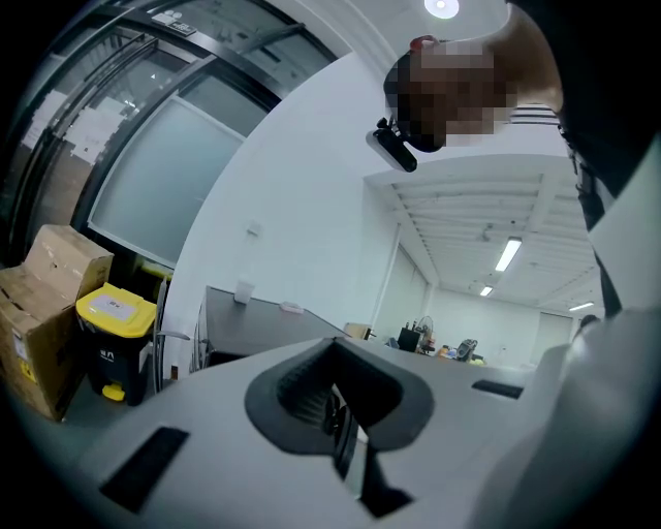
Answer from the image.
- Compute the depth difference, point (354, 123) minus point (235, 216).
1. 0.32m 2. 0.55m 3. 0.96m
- 2. 0.55m
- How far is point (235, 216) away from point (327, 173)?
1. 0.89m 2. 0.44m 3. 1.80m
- 1. 0.89m
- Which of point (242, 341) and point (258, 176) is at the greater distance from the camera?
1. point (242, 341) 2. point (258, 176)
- 2. point (258, 176)
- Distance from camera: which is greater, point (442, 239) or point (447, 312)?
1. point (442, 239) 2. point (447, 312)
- 2. point (447, 312)
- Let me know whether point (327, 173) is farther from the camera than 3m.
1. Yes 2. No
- 2. No
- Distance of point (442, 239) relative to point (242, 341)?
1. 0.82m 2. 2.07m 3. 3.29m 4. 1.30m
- 3. 3.29m
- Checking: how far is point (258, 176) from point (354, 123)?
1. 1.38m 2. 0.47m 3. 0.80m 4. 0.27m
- 1. 1.38m
